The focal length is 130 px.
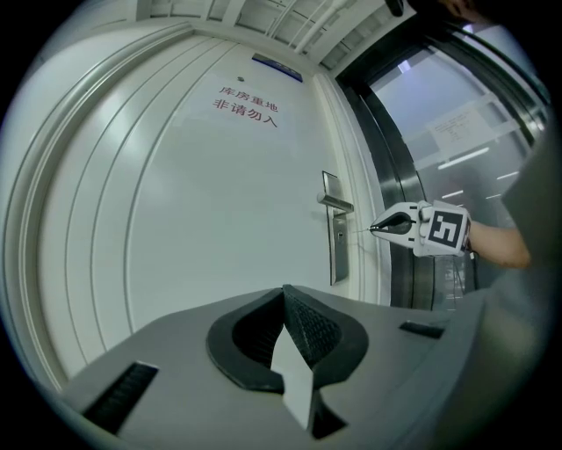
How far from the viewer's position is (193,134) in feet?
0.710

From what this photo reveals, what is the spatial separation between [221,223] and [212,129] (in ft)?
0.716

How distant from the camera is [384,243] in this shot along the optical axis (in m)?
0.478

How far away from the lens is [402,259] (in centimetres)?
46.5

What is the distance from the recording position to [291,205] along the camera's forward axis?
1.006 ft

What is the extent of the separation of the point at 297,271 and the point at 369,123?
3.397 ft

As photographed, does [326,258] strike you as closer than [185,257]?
No

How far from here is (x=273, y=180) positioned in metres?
0.294

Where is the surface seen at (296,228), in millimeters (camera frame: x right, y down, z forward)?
(28, 13, 300)

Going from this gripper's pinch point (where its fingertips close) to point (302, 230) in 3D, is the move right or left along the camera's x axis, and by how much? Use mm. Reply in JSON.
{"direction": "right", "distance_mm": 35}

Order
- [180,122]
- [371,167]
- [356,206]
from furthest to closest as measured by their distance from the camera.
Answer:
1. [371,167]
2. [356,206]
3. [180,122]

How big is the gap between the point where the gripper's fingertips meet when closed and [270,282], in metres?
0.152

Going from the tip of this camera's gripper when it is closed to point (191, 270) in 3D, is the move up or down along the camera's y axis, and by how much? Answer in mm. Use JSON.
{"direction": "down", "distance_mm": 23}

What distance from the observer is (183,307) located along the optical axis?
162 mm

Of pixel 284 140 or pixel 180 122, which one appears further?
pixel 284 140

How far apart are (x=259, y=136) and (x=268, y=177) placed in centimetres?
12.1

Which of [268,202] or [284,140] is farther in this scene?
[284,140]

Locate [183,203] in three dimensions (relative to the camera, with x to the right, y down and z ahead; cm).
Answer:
(-17.1, -3.4, 19.4)

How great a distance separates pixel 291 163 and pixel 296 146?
0.237 feet

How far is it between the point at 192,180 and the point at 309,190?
0.272m

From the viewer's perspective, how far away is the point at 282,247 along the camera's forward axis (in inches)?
10.72

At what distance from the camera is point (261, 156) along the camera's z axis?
290 mm

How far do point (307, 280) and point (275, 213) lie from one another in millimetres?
171

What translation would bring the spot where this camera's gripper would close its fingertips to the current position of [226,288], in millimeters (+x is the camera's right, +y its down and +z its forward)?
(-107, 59, 94)

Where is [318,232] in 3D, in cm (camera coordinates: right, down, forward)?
(8.8, 2.3, 33.2)

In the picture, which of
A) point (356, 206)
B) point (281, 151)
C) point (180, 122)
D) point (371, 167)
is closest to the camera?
point (180, 122)

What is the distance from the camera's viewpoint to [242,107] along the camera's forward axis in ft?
0.955
